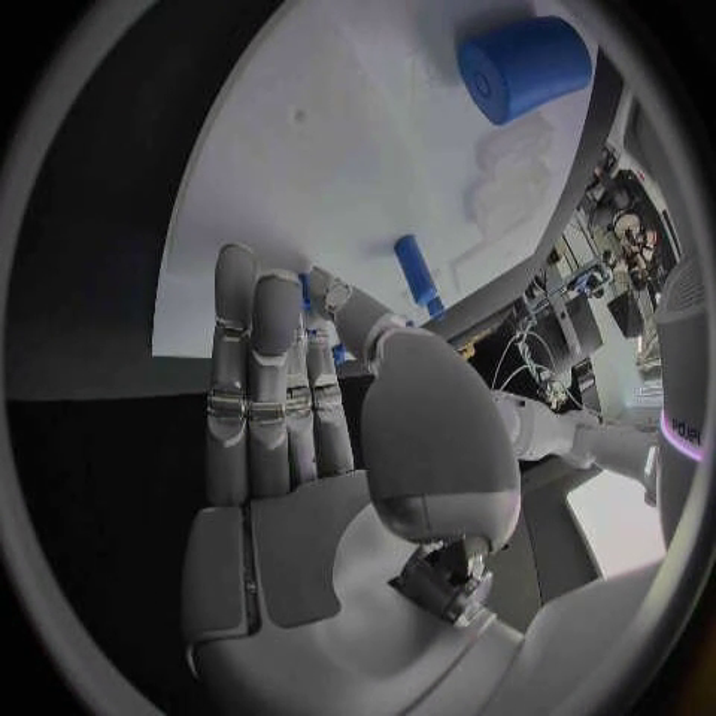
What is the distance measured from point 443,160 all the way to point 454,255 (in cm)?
12.1

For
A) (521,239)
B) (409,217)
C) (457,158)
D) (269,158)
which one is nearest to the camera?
(269,158)

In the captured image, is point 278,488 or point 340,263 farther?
point 340,263

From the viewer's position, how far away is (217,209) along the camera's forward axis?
7.0 centimetres

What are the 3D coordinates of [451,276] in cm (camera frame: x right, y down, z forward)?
(13.2, -8.6, 24.0)

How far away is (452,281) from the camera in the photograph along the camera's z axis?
25.5 centimetres

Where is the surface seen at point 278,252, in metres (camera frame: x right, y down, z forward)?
(-0.045, -0.051, 0.112)

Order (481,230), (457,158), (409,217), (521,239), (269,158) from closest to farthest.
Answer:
(269,158) < (457,158) < (409,217) < (481,230) < (521,239)

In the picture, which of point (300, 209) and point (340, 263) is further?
point (340, 263)

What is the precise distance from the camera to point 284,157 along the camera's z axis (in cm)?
6.6

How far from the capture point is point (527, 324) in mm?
1000

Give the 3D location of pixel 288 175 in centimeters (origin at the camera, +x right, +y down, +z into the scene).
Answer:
(-2.9, -6.6, 7.4)

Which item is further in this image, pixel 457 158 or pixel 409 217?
pixel 409 217

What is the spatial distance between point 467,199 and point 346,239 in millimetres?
102

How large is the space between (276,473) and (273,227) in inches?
3.92

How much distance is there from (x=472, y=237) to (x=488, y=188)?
5.9 cm

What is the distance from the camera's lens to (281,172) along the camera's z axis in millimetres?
71

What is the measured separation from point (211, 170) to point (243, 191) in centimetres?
1.7

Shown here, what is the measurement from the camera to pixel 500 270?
0.920 ft

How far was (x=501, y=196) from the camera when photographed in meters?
0.13

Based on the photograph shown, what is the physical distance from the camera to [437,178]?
0.10 metres

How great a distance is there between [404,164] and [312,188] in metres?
0.05

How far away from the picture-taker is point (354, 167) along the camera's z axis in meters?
0.08
